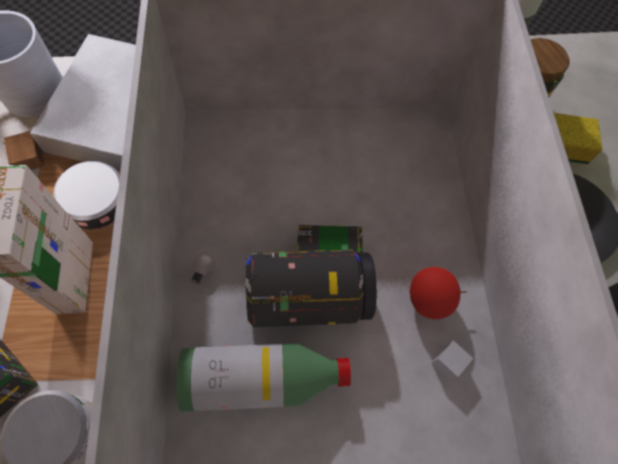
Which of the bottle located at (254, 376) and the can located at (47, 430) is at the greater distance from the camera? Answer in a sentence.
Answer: The bottle is the more distant one.
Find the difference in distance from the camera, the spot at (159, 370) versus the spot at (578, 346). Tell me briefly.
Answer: Around 8.7 cm, I think.
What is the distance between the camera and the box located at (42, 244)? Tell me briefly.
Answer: Around 49.2 cm.
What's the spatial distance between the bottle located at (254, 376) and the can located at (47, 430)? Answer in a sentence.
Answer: I get 19.0 cm.
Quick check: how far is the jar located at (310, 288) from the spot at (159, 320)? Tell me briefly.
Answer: roughly 16.3 cm
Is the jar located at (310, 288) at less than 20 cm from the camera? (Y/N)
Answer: N.
